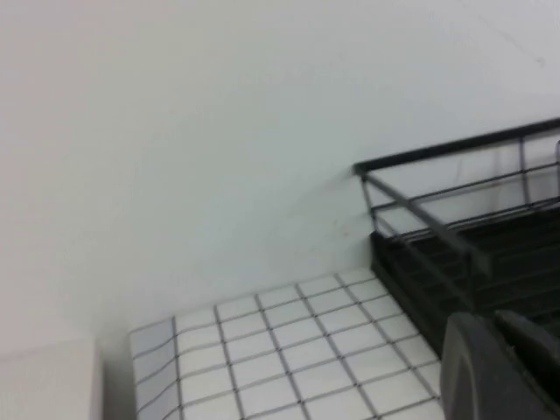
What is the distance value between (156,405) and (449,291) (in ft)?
0.948

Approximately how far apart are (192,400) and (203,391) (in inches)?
0.47

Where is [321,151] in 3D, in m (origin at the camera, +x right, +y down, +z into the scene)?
(0.042, -0.067, 0.563)

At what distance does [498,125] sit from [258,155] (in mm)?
279

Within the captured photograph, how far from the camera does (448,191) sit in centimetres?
62.5

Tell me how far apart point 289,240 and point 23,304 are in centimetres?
28.1

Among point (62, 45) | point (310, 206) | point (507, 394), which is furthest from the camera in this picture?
point (310, 206)

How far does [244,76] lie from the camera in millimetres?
517

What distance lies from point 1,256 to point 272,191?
27.3 cm

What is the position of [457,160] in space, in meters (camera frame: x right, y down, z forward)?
(0.201, -0.063, 0.614)

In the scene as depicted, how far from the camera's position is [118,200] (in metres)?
0.528

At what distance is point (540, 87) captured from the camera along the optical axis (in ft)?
1.989

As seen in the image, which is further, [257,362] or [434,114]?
[434,114]

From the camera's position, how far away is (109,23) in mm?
473

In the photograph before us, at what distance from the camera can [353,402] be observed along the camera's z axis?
1.350ft

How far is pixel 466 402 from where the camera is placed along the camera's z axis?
9.6 centimetres

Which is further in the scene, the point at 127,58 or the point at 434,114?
the point at 434,114

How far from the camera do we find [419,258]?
560 millimetres

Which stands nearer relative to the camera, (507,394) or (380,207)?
(507,394)

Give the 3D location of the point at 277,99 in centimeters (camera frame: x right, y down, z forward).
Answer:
(-0.4, -11.6, 53.2)

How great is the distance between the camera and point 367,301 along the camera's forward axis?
549 millimetres

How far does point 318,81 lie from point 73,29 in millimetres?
230

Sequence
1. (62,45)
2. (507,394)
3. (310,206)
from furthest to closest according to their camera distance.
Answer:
(310,206)
(62,45)
(507,394)
